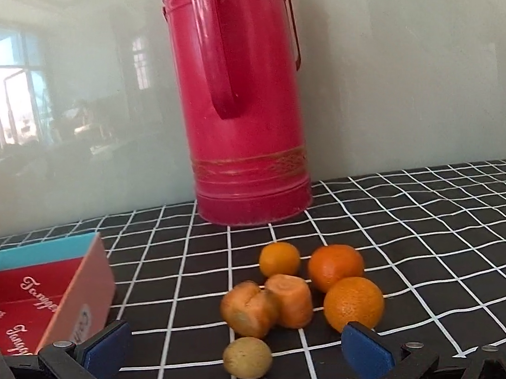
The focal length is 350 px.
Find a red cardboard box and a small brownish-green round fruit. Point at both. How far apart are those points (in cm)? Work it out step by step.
Red cardboard box: at (25, 298), depth ~ 29.0 cm
Small brownish-green round fruit: at (246, 359), depth ~ 17.5 cm
Gap across the image ~ 21.2 cm
Depth gap = 29.0 - 17.5 = 11.5 cm
Distance = sqrt(gap across the image**2 + depth gap**2) = sqrt(21.2**2 + 11.5**2) = 24.1 cm
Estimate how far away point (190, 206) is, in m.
0.47
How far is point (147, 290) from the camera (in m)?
0.29
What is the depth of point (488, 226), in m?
0.29
